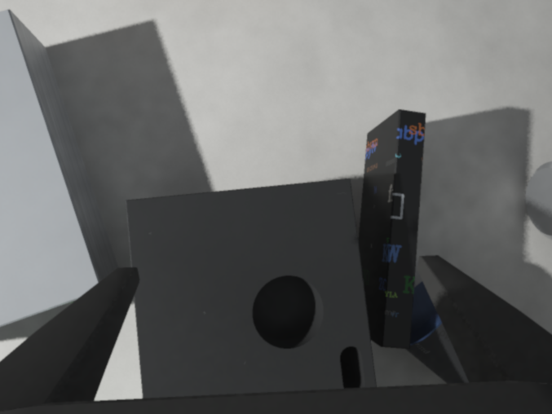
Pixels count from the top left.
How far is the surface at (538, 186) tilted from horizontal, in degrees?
90 deg.
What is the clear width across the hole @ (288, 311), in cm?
3.4 centimeters.
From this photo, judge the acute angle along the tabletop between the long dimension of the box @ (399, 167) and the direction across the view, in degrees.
84 deg.
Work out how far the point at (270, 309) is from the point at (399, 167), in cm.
10.4 centimeters.
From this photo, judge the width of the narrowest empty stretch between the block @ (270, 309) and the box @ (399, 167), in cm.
1.1 centimeters.
